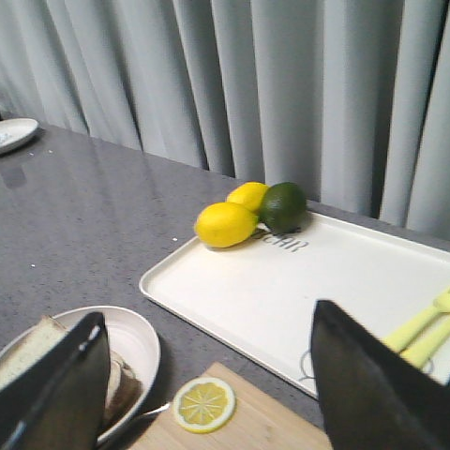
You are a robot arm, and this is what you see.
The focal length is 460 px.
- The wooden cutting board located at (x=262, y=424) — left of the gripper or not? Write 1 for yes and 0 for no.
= 0
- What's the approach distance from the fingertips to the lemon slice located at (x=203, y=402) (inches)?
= 9.7
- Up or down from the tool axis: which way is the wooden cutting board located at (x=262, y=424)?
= down
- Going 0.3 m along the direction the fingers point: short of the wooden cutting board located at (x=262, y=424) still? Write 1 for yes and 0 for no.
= 0
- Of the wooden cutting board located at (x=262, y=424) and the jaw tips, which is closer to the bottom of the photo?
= the wooden cutting board located at (x=262, y=424)
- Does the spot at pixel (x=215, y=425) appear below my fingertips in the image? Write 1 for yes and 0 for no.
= 1
